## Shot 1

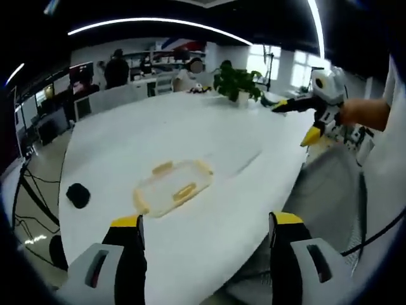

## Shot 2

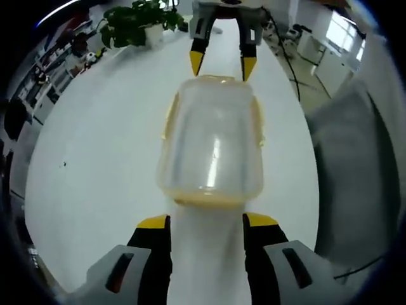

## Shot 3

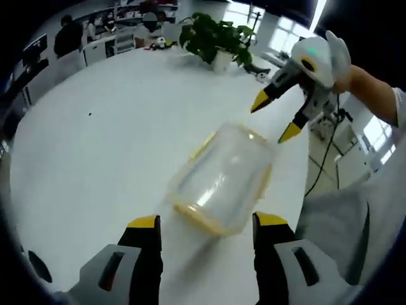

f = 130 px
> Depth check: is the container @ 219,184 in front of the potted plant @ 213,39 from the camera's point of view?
yes
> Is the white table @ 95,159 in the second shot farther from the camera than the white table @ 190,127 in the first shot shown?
no
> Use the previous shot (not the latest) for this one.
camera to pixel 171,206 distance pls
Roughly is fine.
18 centimeters
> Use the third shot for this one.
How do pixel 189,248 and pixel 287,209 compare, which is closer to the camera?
pixel 189,248
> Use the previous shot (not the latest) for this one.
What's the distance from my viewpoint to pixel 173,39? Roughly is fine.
46 centimeters
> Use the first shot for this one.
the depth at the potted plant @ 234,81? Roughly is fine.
74 centimeters
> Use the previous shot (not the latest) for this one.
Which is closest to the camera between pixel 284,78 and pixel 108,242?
pixel 108,242
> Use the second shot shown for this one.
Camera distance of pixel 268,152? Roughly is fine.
21 centimeters
